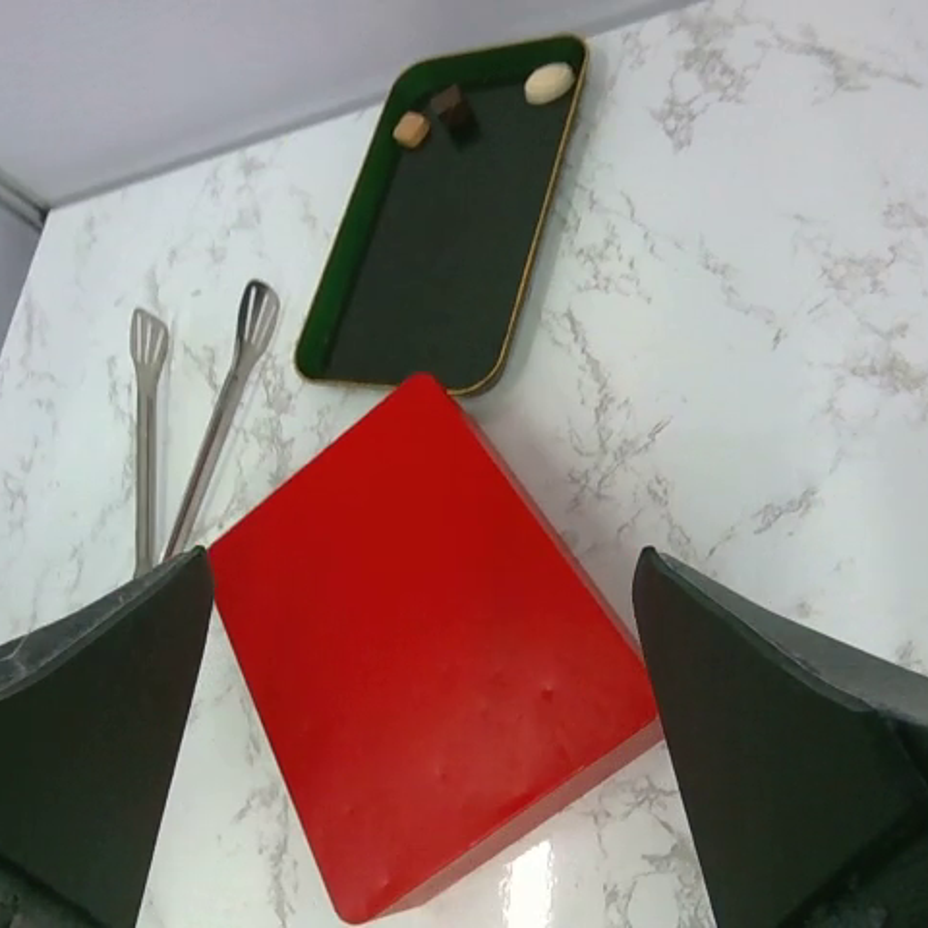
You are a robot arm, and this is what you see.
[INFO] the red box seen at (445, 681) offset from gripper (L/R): Right by 1.2 cm.
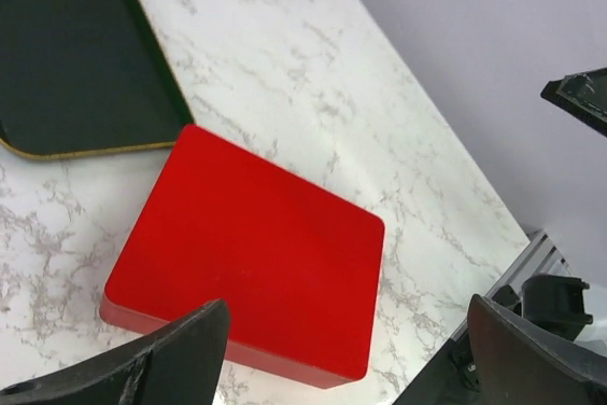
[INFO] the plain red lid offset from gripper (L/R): Left by 10.9 cm.
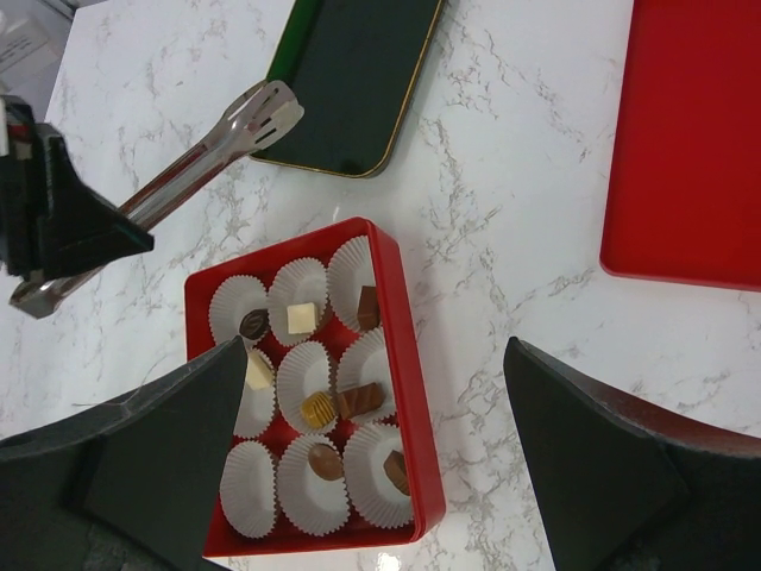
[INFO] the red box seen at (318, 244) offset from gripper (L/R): Left by 5.0 cm.
